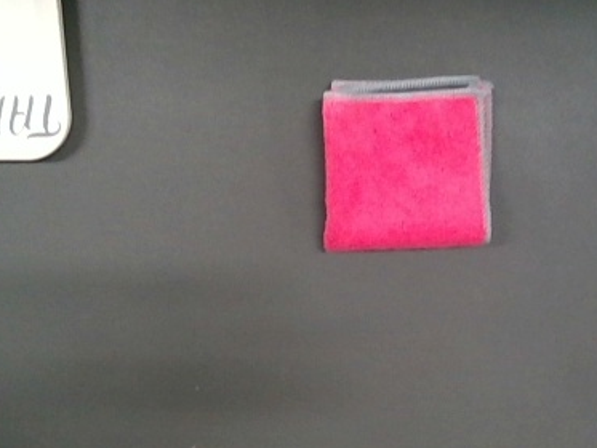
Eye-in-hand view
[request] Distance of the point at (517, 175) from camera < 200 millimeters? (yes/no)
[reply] No.
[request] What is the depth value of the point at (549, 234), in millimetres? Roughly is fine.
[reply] The point at (549, 234) has a depth from the camera of 452 millimeters.
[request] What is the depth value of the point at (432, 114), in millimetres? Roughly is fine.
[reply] The point at (432, 114) sits 437 millimeters from the camera.
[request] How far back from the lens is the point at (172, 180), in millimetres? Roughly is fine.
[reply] The point at (172, 180) sits 476 millimeters from the camera.
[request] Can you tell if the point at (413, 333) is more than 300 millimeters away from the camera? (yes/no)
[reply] Yes.
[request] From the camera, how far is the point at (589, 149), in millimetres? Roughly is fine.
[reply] The point at (589, 149) is at a depth of 442 millimeters.
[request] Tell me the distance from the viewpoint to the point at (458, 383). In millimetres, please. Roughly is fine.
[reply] The distance between the lens and the point at (458, 383) is 475 millimeters.
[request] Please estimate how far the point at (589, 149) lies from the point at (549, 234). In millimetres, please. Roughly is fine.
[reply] In the real scene, the point at (589, 149) and the point at (549, 234) are separated by 68 millimeters, point to point.
